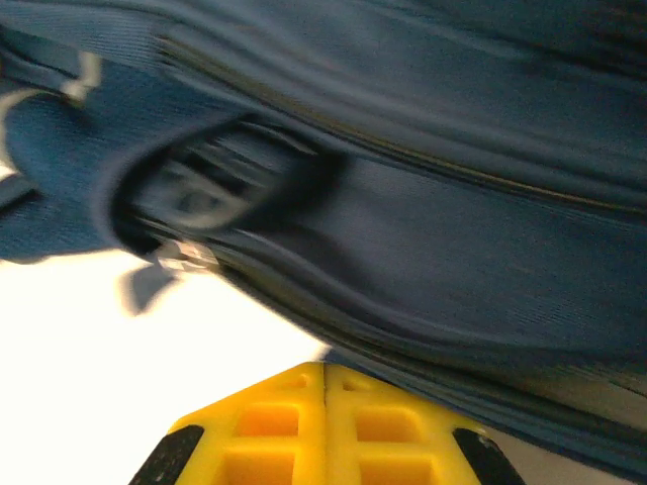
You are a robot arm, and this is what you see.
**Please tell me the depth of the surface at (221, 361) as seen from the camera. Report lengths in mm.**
140 mm

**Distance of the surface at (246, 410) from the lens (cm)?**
7.0 cm

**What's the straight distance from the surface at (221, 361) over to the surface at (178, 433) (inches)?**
3.2 in

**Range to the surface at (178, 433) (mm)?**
62 mm

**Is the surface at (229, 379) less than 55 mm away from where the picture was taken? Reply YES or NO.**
NO

